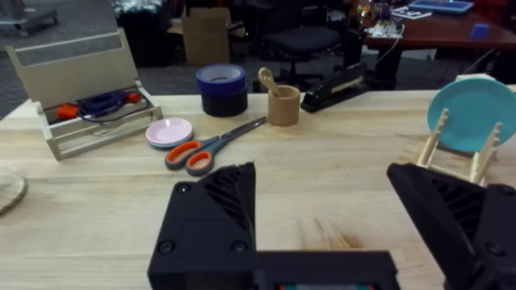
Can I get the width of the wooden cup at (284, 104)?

56 millimetres

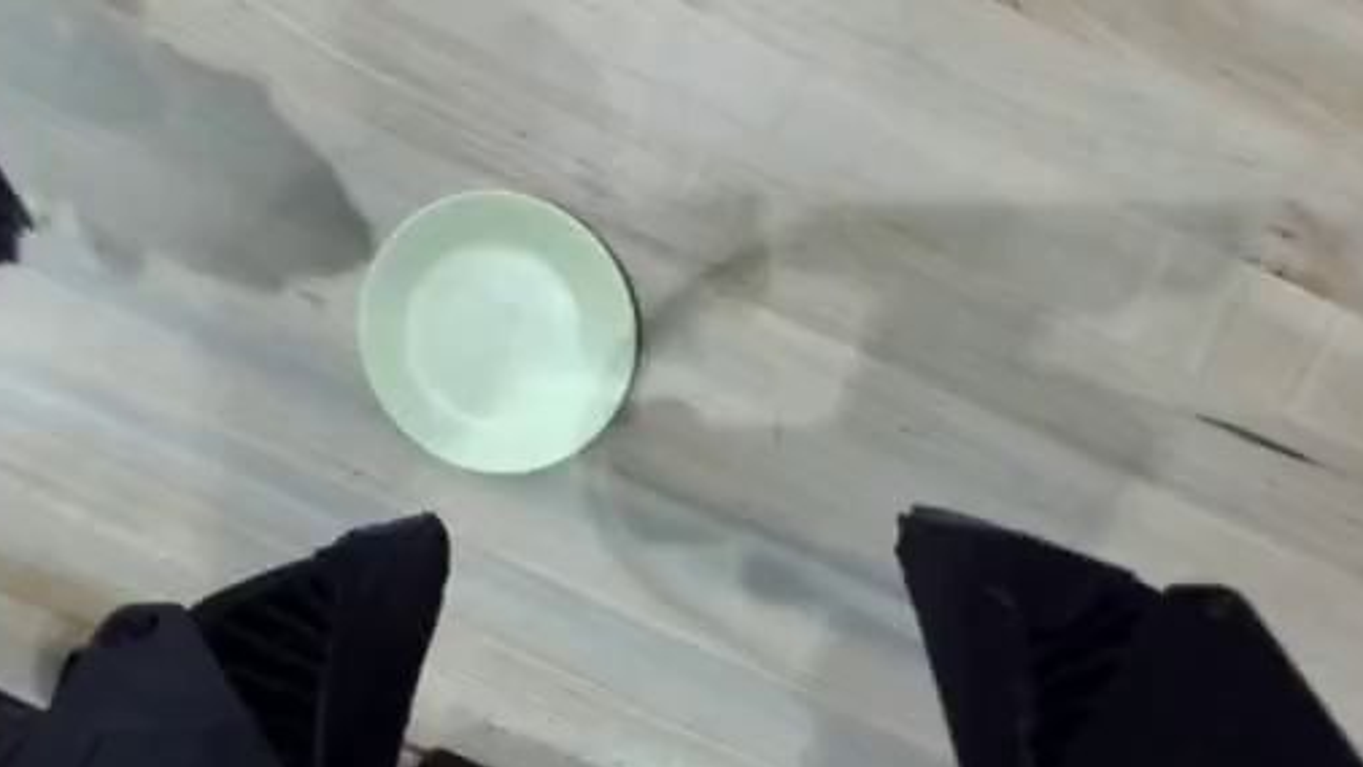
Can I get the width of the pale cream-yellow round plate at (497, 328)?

114 millimetres

